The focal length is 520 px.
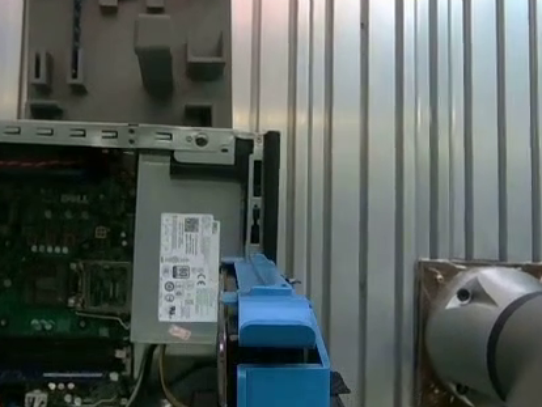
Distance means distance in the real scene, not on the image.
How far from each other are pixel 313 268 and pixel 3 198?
1.048 ft

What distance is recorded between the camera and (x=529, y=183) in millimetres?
601

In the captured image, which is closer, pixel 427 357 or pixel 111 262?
pixel 111 262

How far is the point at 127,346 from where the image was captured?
1.614 feet

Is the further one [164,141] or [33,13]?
[33,13]

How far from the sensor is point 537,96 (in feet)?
1.997

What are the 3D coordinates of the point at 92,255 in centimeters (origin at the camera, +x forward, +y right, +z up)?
(49.4, -17.4, -5.1)

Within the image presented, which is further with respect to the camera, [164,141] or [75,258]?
[75,258]

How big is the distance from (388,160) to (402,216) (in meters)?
0.063

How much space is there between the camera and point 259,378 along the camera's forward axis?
11.6 cm

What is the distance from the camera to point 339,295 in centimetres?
55.7

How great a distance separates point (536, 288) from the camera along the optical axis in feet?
1.689

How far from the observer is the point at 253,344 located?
0.389 ft

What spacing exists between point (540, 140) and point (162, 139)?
1.482ft

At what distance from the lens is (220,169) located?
37.7cm

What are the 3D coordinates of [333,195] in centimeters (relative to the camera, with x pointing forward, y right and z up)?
(56.0, 6.5, 0.8)

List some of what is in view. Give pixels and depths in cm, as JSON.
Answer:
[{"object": "held disk", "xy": [274, 385], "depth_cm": 11.6}]

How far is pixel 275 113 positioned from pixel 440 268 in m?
0.241
